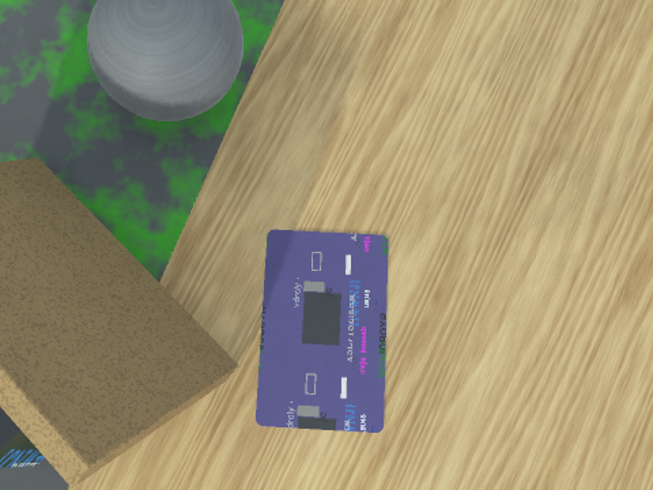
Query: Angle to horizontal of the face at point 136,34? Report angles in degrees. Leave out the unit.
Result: 24
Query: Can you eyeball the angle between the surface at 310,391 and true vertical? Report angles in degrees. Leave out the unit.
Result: 90
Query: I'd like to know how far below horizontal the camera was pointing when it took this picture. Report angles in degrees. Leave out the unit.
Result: 76
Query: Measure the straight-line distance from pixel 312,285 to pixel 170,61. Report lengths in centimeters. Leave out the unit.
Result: 11
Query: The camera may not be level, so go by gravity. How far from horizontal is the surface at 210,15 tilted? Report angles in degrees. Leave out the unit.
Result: 40
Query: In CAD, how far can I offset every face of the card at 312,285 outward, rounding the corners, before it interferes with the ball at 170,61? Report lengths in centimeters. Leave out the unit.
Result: 6
